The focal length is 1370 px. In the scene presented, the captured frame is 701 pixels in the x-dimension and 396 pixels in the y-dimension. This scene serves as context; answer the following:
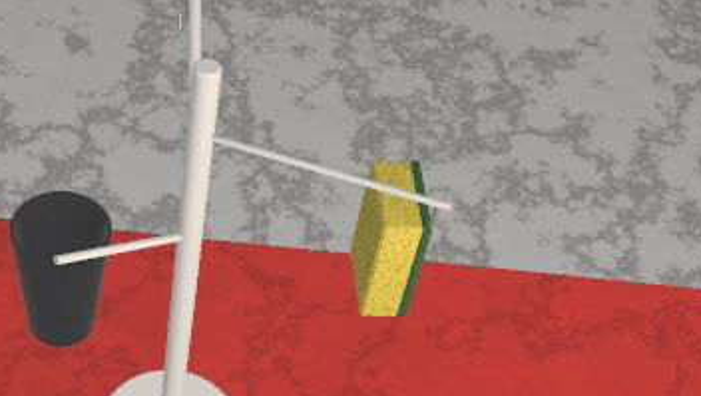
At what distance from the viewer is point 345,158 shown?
7.780ft

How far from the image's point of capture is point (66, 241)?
3.346ft

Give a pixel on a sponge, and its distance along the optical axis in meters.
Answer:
(389, 241), 0.896 meters

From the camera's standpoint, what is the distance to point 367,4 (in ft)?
8.704

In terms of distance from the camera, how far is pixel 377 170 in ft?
3.019

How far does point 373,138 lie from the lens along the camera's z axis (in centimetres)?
241.4

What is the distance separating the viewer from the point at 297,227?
7.377 ft

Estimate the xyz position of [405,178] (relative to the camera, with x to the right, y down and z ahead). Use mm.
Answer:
(36, -13, 919)

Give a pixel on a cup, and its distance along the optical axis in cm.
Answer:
(56, 287), 96.3 cm

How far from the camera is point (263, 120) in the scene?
7.878ft

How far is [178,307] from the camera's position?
1.059 metres
